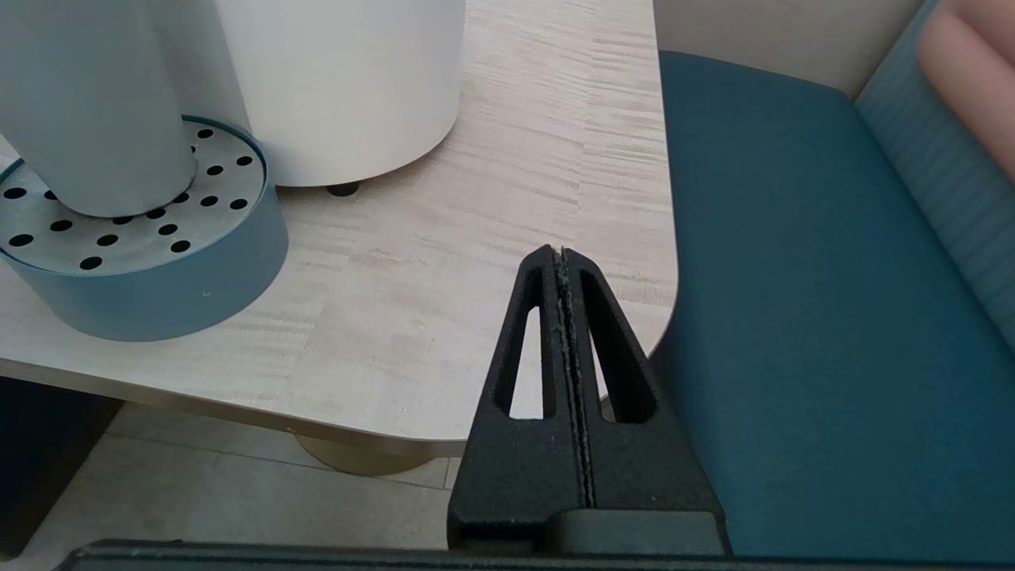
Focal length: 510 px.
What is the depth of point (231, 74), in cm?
24.3
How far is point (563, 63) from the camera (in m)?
0.464
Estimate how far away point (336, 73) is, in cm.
25.9
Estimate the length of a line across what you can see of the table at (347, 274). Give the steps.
True size ≈ 40.4 cm
Endpoints: (94, 392), (664, 128)
Size in pixels = √((664 − 94)² + (392 − 128)²) = 628 px
